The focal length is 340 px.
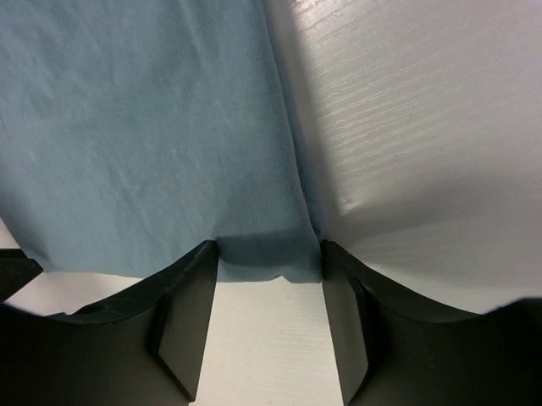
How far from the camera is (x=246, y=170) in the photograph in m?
0.133

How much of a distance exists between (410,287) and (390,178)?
49 mm

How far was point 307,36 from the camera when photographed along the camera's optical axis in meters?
0.115

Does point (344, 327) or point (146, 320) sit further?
point (344, 327)

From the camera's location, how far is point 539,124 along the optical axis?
0.096m

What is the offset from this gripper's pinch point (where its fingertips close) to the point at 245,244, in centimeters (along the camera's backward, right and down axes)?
(-0.2, -1.0, -0.1)

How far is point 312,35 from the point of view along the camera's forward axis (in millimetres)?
114

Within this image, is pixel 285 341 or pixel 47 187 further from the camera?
pixel 47 187

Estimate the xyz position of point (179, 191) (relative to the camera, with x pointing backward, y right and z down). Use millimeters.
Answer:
(-154, -41, -5)

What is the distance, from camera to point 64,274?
0.289 metres

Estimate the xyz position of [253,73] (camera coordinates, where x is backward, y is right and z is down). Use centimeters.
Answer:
(-11.5, -0.5, -4.5)

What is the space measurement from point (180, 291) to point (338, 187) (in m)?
0.074

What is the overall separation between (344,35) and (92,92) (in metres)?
0.117

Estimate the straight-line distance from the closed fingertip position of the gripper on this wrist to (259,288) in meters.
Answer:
0.042

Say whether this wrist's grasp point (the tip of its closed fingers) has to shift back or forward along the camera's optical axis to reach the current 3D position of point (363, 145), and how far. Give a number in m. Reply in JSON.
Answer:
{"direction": "back", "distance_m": 0.027}

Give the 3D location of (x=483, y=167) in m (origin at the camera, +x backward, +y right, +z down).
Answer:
(-0.107, 0.070, -0.011)

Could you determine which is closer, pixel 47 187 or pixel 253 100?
pixel 253 100

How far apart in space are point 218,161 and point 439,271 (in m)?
0.098

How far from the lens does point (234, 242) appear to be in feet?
0.503

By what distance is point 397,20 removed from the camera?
10.1 centimetres

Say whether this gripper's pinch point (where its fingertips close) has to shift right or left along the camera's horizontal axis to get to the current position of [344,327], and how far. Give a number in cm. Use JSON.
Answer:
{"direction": "right", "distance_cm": 2.3}

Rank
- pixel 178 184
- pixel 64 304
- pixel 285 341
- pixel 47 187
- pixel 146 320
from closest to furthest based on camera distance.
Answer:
pixel 146 320
pixel 178 184
pixel 285 341
pixel 47 187
pixel 64 304

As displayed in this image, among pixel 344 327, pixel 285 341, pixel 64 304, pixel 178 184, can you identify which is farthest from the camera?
pixel 64 304

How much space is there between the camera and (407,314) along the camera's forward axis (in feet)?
0.219

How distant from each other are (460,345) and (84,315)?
0.067m

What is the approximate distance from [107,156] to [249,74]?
9.5cm

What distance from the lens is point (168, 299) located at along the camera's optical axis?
0.271ft
